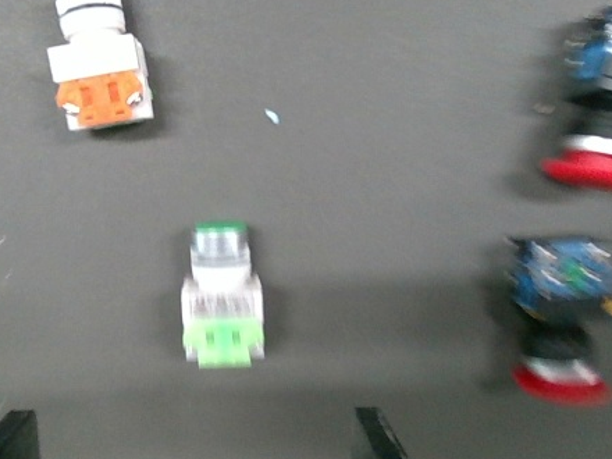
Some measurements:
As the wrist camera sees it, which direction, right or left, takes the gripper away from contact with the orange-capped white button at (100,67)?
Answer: Right
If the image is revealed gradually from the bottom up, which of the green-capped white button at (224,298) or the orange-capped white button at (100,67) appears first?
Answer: The green-capped white button
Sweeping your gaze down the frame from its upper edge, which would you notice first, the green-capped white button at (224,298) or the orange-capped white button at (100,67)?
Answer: The orange-capped white button
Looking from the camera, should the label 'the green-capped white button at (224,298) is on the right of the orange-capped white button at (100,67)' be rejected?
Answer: No
